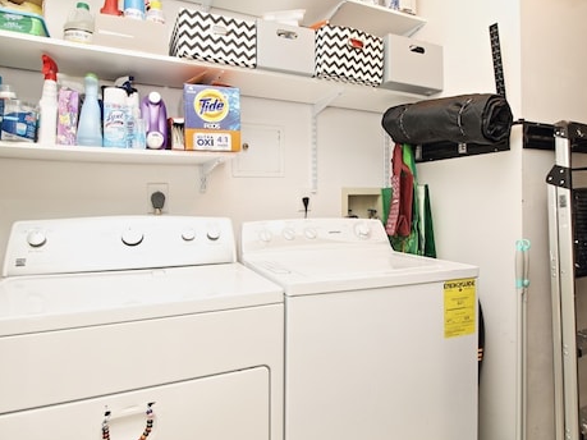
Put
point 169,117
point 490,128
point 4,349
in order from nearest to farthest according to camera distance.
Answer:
point 4,349
point 490,128
point 169,117

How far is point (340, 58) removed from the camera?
169 cm

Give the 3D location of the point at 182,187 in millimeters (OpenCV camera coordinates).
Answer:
(-482, -142, 1810)

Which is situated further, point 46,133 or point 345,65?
point 345,65

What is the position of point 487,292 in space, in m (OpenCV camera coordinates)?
(0.86, 0.32, 1.70)

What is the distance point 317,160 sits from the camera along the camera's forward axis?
2.05m

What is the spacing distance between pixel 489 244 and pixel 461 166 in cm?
39

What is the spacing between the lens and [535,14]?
5.25 feet

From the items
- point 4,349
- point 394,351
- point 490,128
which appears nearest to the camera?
point 4,349

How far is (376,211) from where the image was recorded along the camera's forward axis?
2181 mm

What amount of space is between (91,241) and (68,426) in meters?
0.65

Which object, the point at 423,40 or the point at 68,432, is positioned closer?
the point at 68,432

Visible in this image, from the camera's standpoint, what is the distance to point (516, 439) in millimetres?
1506

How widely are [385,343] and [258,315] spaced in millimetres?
421

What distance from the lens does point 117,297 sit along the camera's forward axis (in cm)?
104

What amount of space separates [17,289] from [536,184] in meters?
1.85

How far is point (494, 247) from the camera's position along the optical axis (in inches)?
65.9

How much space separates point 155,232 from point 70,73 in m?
0.70

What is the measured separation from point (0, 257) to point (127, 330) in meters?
0.92

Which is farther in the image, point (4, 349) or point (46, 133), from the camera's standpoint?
point (46, 133)

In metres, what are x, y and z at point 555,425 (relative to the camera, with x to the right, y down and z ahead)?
(1.08, 0.84, 1.55)

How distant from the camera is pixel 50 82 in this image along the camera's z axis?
55.1 inches

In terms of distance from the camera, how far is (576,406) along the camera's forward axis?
138 centimetres
